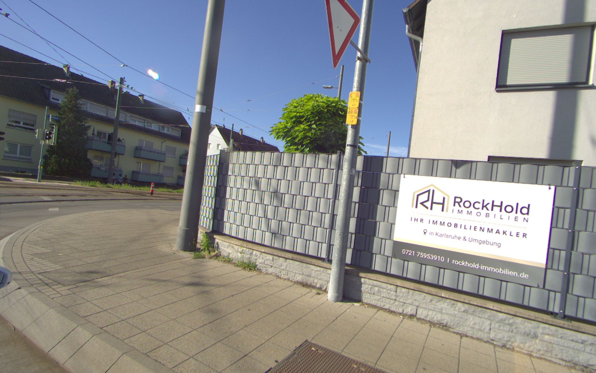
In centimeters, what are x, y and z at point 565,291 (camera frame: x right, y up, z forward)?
(258, -90, 297)

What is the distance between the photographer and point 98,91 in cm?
3765

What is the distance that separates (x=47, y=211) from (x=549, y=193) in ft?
39.0

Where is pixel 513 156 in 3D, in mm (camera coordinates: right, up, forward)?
(5014, 853, 7164)

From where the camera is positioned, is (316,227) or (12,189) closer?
(316,227)

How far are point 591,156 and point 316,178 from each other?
6.40 metres

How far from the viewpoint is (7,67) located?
2919 cm

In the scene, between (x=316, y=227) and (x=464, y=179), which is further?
(x=316, y=227)

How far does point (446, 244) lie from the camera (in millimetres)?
3548

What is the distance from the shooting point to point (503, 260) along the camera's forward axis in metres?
3.25

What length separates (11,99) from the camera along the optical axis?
2725cm

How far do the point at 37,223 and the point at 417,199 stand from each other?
8659 mm

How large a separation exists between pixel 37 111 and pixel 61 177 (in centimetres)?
699

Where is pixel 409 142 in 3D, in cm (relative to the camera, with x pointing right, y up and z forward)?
(310, 141, 863)

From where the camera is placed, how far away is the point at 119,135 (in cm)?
3651

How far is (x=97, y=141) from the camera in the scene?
108 ft

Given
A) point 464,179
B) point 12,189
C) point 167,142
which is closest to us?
point 464,179

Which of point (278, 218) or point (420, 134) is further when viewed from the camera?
point (420, 134)

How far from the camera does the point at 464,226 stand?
3448mm

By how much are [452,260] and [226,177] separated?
149 inches

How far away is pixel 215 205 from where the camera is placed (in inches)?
224

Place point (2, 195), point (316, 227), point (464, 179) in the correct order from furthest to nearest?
point (2, 195)
point (316, 227)
point (464, 179)

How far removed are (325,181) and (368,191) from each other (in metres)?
0.63
